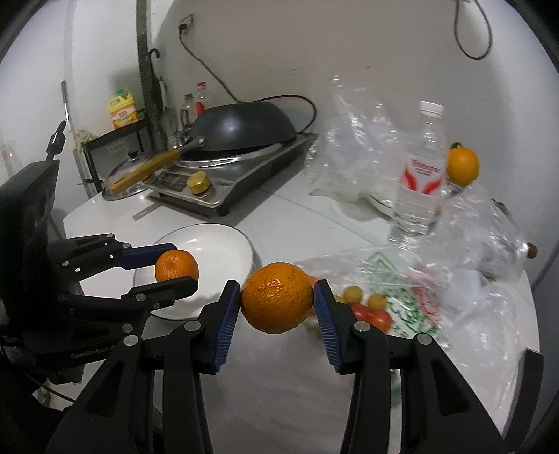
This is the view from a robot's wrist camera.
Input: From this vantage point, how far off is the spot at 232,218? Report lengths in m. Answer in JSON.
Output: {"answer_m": 0.41}
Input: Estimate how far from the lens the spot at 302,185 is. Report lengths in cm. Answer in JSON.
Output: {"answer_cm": 50}
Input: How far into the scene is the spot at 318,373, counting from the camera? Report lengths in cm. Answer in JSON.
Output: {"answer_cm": 18}
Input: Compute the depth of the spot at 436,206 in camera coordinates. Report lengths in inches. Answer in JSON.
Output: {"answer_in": 9}
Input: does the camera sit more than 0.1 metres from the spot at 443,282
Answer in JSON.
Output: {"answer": true}
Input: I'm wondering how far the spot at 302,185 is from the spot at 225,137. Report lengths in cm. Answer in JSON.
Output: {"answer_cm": 21}
